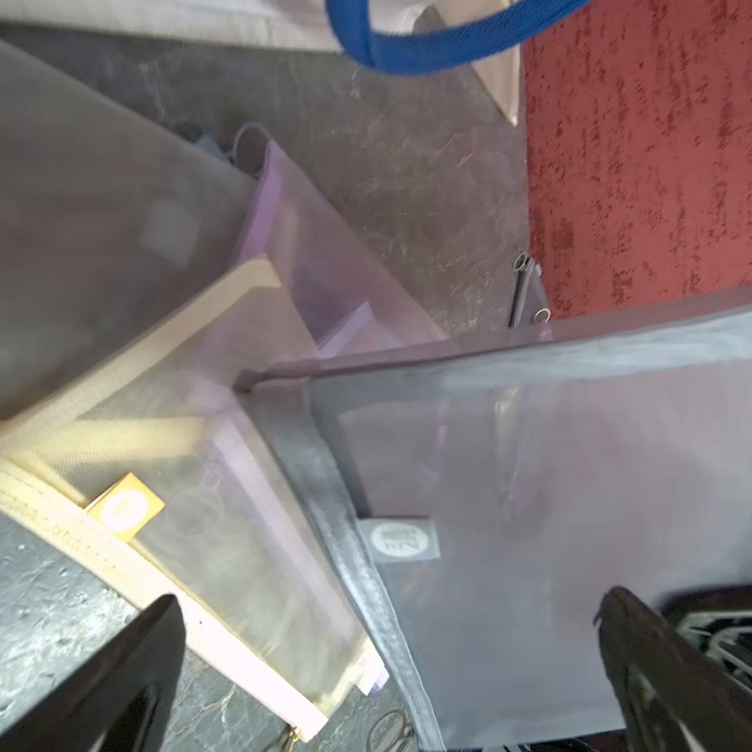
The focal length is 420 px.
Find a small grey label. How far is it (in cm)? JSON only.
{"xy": [400, 539], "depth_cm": 11.0}
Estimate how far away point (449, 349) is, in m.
0.083
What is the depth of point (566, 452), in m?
0.094
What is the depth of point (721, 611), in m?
0.119
